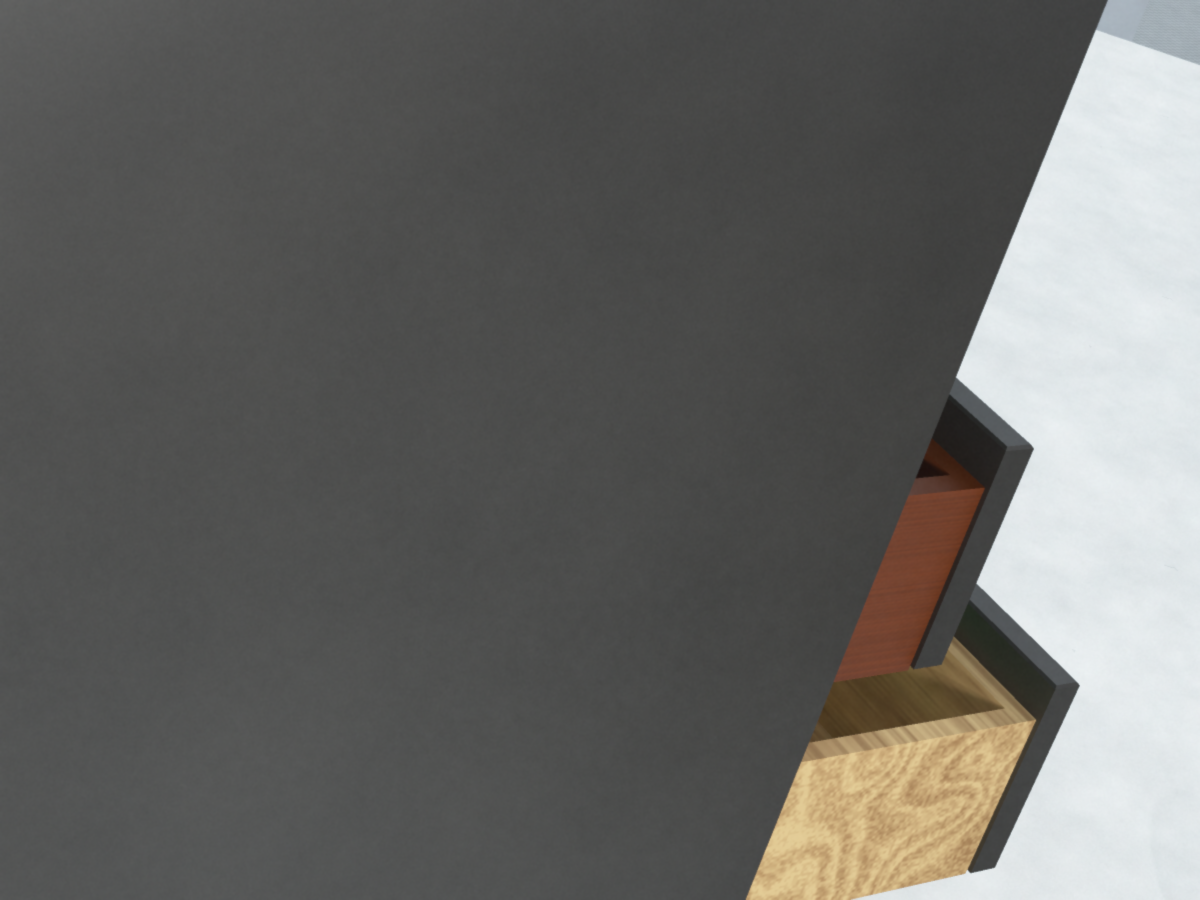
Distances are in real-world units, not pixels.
The segment joining the spot at [907, 853] and the spot at [885, 867] has a length of 0.9 centimetres.
Of the spot at [985, 598] and the spot at [459, 889], the camera is farther from the spot at [985, 598].
Seen from the camera, the spot at [622, 579] lies at a depth of 64.9 centimetres.
Looking through the camera, the spot at [885, 867] is about 84.9 centimetres away.
Between the spot at [240, 183] and the spot at [716, 754], the nearer to the camera turns out to be the spot at [240, 183].
The direct distance between the spot at [459, 889] and the spot at [985, 598] works out to 26.6 centimetres.
From the viewpoint of this photo, the spot at [907, 853] is 85.2 centimetres away.
